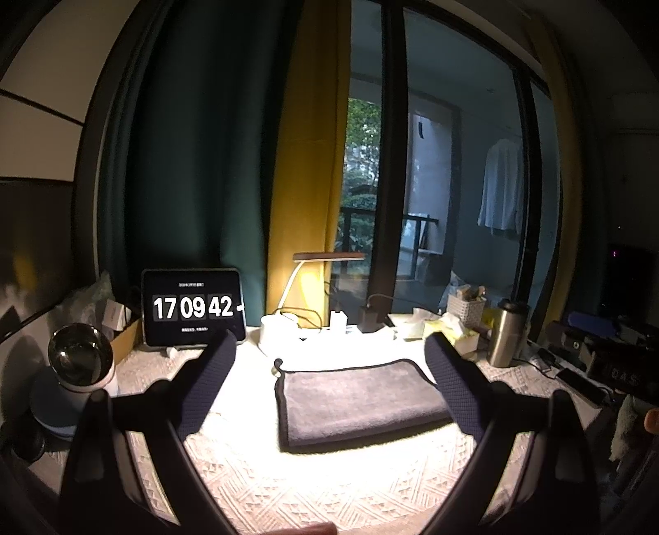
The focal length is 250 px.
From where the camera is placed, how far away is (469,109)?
1449 millimetres

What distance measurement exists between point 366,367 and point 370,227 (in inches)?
19.41

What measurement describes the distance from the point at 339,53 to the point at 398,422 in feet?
2.582

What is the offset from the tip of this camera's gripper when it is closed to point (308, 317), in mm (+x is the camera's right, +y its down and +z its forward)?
(-50, 98, 521)

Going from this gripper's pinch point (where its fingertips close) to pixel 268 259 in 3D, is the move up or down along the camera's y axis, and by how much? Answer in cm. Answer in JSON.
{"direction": "up", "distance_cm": 5.2}

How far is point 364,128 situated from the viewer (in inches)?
30.11

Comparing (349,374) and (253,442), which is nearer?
(253,442)

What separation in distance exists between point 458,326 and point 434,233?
2.217 m

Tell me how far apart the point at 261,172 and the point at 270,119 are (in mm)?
131

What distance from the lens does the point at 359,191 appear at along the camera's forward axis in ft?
2.691

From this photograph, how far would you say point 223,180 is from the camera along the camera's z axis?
1.742 ft

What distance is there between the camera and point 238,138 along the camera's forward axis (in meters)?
0.496

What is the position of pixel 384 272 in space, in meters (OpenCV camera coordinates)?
(0.183, 0.021, 0.802)

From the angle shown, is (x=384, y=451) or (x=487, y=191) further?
(x=487, y=191)

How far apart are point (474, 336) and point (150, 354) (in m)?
0.759

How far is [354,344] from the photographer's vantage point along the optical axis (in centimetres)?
62.6

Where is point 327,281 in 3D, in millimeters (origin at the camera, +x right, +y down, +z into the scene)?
(0, 39, 655)

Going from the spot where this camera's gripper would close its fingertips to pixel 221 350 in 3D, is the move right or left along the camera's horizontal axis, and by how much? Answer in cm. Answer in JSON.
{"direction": "left", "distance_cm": 4.3}

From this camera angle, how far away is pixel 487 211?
5.854ft

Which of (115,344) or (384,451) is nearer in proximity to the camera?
(384,451)

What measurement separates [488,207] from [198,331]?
216.8 cm

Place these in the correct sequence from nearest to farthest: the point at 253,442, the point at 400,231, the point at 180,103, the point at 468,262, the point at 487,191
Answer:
the point at 253,442
the point at 180,103
the point at 400,231
the point at 487,191
the point at 468,262

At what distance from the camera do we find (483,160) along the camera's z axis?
1812 mm

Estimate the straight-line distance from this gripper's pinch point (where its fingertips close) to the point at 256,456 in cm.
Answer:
28.3

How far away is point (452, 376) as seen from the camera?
8.1cm

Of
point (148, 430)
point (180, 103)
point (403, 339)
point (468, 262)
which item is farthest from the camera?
point (468, 262)

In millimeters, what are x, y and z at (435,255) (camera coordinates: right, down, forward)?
(1090, -109, 2402)
